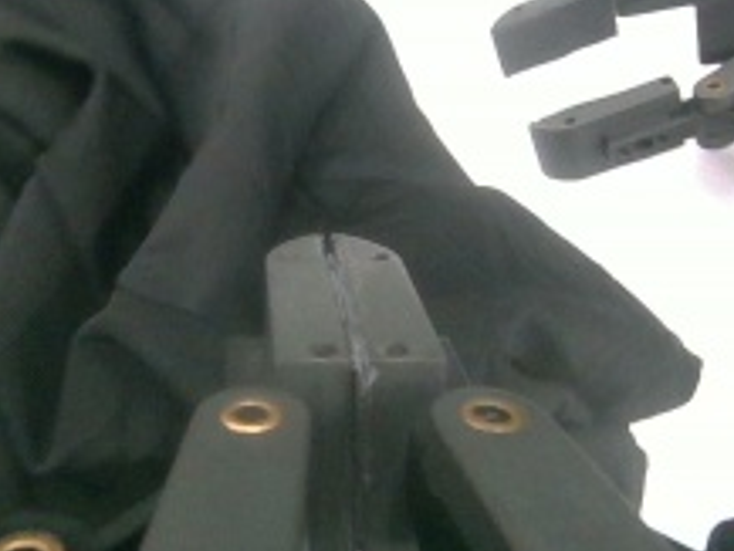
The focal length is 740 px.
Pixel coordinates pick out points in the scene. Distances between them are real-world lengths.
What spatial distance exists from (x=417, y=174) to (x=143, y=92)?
7.4 centimetres

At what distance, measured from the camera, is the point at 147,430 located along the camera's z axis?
13.9 cm

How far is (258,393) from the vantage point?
7.5 cm

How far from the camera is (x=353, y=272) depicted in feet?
0.34

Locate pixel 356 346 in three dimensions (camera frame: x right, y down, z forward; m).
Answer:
(-0.001, 0.008, 0.086)

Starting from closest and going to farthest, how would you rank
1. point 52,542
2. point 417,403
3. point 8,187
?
point 52,542, point 417,403, point 8,187

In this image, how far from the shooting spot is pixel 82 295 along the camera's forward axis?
0.16 m

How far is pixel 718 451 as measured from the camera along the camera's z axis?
0.23m

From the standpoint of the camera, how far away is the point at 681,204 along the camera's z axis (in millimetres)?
282

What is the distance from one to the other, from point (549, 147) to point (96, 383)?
150 mm

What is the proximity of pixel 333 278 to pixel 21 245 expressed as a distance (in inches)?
3.64

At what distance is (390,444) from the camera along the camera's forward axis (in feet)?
0.27

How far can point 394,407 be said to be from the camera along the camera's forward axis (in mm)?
81

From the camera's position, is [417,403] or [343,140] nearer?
[417,403]

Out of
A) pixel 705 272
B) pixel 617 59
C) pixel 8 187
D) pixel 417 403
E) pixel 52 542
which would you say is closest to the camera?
pixel 52 542

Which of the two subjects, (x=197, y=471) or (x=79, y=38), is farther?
(x=79, y=38)

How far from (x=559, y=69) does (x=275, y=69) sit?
0.16 m

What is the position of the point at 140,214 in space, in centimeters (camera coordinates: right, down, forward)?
(-5.6, -1.5, 17.6)

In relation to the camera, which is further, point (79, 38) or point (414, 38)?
point (414, 38)

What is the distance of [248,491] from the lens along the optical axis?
6.2cm

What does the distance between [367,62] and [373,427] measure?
0.14 metres

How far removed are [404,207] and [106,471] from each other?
9.4 cm

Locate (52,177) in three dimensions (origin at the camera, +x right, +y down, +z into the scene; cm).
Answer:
(-7.5, -2.3, 16.6)
